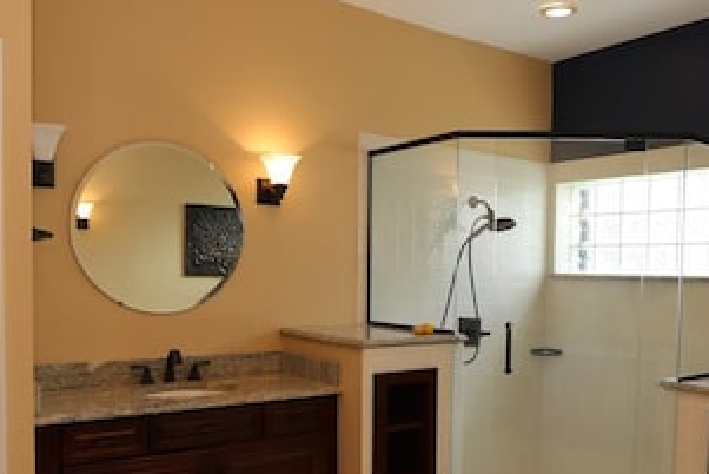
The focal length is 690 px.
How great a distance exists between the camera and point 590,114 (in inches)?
175

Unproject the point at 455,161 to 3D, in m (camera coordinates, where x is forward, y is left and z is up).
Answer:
(3.55, -0.53, 0.37)

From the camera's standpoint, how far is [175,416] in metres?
2.77

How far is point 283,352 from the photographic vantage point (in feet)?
11.7

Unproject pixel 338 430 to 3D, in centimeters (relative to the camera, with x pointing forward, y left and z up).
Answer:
(316, 7, -90)

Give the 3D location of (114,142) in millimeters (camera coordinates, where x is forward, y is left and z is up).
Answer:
(3240, 1031, 394)

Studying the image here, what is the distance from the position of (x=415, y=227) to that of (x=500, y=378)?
0.93m

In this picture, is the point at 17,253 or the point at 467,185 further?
the point at 467,185

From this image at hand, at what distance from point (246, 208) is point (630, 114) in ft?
7.84

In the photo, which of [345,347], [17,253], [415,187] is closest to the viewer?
[17,253]

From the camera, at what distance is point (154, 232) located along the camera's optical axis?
3.30 m

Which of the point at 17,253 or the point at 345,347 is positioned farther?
the point at 345,347

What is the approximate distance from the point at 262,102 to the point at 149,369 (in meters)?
1.41

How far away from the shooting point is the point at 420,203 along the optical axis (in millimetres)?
3742

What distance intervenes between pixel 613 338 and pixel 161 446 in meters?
2.31

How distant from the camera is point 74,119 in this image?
3150mm

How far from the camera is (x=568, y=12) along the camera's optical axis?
3806 mm

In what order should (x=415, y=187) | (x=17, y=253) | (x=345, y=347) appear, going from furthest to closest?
(x=415, y=187) → (x=345, y=347) → (x=17, y=253)

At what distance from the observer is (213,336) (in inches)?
134

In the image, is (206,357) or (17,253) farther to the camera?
(206,357)

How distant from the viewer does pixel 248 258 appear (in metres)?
3.53

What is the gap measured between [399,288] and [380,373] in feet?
2.44

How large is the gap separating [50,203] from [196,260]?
0.65m
